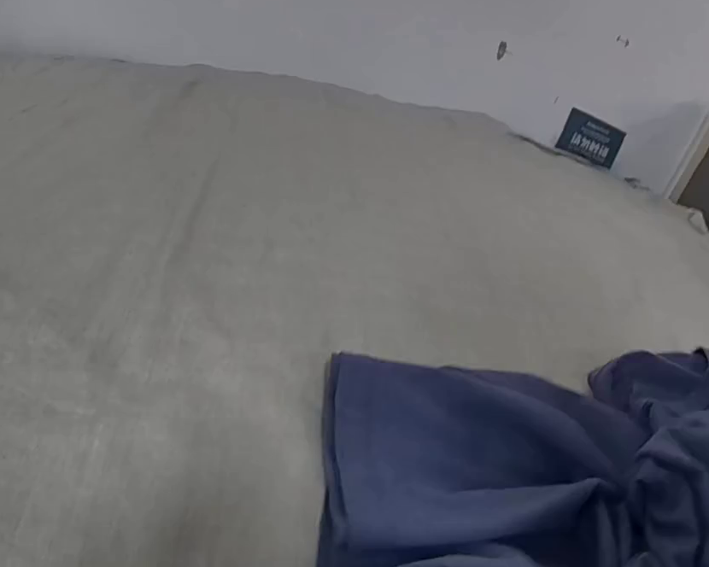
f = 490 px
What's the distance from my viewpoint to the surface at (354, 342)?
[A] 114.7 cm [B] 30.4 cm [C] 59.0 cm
B
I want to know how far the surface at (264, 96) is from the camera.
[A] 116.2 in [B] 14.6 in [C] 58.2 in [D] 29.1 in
D
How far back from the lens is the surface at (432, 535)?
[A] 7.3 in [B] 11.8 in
A
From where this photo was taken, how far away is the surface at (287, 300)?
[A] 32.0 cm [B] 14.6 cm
A
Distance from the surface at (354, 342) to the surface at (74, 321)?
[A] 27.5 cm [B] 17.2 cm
B
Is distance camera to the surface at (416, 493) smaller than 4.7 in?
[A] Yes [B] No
B
